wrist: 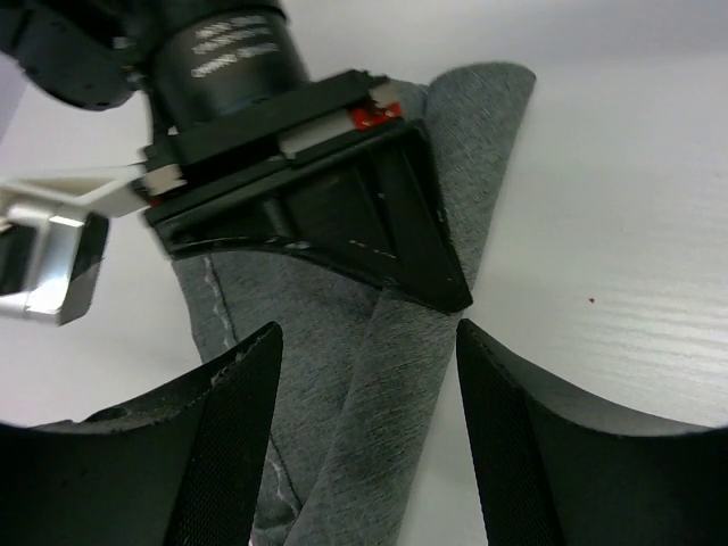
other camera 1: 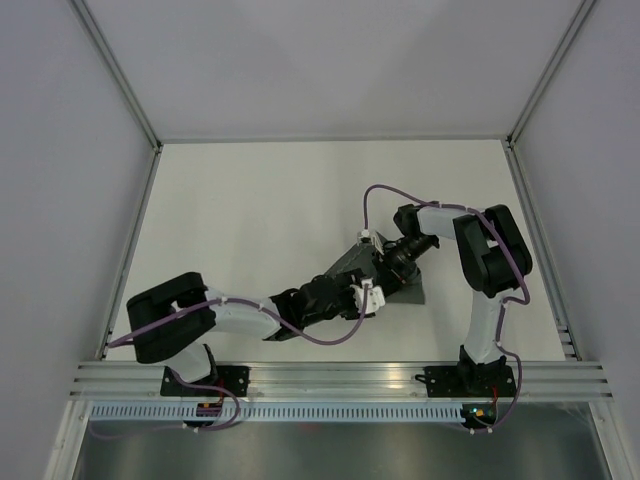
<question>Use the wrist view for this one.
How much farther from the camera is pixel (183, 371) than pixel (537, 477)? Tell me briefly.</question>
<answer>210 millimeters, approximately.</answer>
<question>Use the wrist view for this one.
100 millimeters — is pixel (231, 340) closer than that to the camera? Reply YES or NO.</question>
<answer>NO</answer>
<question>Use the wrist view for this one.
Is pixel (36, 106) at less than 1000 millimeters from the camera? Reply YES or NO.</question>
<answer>YES</answer>
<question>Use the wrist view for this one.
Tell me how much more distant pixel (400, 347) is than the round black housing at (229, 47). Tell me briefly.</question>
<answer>Around 46 millimeters deeper.</answer>
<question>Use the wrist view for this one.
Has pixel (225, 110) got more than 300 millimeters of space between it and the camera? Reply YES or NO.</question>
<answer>NO</answer>
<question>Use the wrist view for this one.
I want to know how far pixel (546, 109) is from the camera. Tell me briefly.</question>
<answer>I'd estimate 229 millimeters.</answer>
